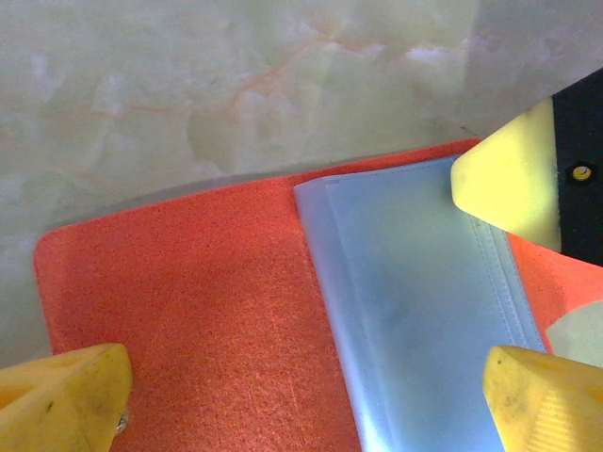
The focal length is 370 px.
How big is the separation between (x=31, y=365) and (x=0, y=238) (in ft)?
0.129

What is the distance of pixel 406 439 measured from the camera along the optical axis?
0.372 ft

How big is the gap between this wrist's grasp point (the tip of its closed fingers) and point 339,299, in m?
0.022

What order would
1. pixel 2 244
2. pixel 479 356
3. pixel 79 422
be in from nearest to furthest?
1. pixel 79 422
2. pixel 2 244
3. pixel 479 356

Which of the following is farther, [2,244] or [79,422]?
[2,244]

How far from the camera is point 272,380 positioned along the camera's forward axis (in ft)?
0.353

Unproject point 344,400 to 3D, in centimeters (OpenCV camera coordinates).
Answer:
(1.3, 5.3, 11.2)

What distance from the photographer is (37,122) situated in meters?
0.102

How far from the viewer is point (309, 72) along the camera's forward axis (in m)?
0.123

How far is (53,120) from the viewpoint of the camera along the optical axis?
0.103m

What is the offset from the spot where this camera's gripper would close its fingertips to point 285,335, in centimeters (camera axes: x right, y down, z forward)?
(-0.6, 0.3, 1.5)

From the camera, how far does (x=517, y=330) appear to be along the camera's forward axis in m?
0.126

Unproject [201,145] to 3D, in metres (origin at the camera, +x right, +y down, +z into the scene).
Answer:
(-0.030, -0.024, 0.112)

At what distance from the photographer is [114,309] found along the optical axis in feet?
0.328

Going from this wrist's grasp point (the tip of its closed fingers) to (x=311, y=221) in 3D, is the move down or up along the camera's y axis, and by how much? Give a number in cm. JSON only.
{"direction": "up", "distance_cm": 3.1}

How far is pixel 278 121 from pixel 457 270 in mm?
77

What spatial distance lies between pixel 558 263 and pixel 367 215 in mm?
76

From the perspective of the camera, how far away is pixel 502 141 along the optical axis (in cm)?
9.4

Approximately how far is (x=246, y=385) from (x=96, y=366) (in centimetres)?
4.1

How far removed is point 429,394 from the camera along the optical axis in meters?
0.116

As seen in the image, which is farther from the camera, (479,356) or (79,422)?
(479,356)

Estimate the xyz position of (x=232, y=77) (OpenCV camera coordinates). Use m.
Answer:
(-0.022, -0.047, 0.116)

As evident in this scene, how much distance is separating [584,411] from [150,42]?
137mm

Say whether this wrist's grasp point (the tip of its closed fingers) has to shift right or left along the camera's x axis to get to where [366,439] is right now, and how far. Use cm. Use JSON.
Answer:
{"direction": "right", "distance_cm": 1.9}

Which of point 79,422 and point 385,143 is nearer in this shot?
point 79,422

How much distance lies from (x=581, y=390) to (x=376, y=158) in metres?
0.082

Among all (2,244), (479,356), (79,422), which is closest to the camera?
(79,422)
